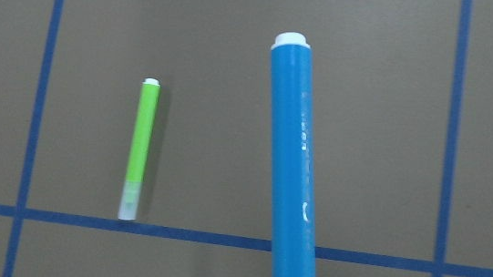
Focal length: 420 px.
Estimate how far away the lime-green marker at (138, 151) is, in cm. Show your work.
Physical size ≈ 13.4 cm
Edge pixels: (126, 219), (152, 79)
Apparent size = √((152 − 126)² + (219 − 79)²) = 142 px
Depth = focal length × physical size / apparent size = 420 × 13.4 / 142 = 39.6 cm
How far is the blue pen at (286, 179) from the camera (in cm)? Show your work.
Physical size ≈ 1.4 cm
Edge pixels: (272, 180), (312, 179)
Apparent size = √((312 − 272)² + (180 − 179)²) = 40 px
Depth = focal length × physical size / apparent size = 420 × 1.4 / 40 = 14.7 cm
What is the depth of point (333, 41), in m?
0.404
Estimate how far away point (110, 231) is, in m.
0.397
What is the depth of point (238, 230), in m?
0.388
